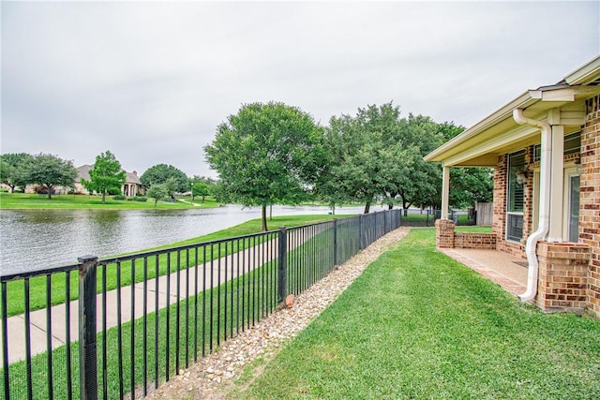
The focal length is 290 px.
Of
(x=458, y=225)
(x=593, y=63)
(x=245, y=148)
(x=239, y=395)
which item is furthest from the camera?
(x=458, y=225)

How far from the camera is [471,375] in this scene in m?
2.41

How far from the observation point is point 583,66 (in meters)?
3.17

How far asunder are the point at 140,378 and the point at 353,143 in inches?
664

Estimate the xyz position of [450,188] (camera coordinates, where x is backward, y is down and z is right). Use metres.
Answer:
(-18.00, -0.69, 9.20)

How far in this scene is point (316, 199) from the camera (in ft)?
58.1

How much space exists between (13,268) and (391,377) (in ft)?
30.3

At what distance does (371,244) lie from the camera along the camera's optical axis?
966 centimetres

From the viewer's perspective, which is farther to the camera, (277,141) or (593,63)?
(277,141)

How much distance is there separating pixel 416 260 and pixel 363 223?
7.15 ft

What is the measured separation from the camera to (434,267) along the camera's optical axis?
6.04 metres

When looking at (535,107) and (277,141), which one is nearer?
(535,107)

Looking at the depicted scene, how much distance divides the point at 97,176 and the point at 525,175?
49.1 meters

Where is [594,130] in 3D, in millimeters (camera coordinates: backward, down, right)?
(-3559, -838, 3563)

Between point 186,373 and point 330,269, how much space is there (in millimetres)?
4065

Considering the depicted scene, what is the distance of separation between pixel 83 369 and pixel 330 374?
1.75 meters

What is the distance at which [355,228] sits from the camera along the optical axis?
311 inches

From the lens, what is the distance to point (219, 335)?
3.14 metres

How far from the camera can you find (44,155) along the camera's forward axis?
158ft

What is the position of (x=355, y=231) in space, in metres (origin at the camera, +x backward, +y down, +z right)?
(-7.97, 0.86, 1.51)

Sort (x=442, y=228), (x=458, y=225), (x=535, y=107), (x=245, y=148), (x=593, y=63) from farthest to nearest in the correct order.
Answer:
(x=458, y=225), (x=245, y=148), (x=442, y=228), (x=535, y=107), (x=593, y=63)

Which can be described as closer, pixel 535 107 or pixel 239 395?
pixel 239 395

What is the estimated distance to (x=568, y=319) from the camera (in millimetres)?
3396
